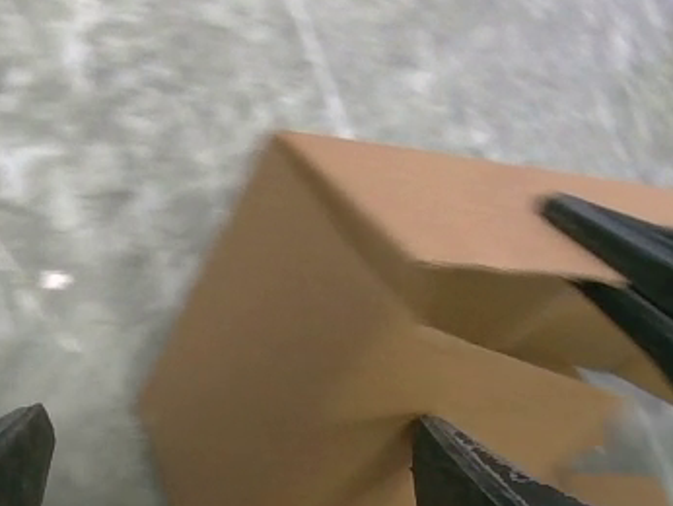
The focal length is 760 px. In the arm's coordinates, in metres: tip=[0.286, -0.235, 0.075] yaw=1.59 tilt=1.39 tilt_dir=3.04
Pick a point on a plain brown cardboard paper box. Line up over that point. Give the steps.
Plain brown cardboard paper box: pixel (384, 287)
Where the gripper would land: (104, 502)
Offset right in the picture ≈ 0.009 m
Offset up in the picture ≈ 0.017 m
Picture right, in the arm's axes = (cos(yaw), sin(yaw)) = (cos(1.59), sin(1.59)) = (-0.019, 1.000)
Picture up, in the arm's axes = (-sin(yaw), cos(yaw)) = (-1.000, -0.019)
Move = offset right · picture right + offset up · picture up = 0.009 · (-0.019, 1.000) + 0.017 · (-1.000, -0.019) = (-0.017, 0.009) m
New position = tip + move = (0.286, -0.235) + (-0.017, 0.009) = (0.269, -0.226) m
Length of the move = √((-0.017)² + 0.009²) = 0.019 m
Lined up before moving (within 0.02 m)? 0.019 < 0.02, so yes
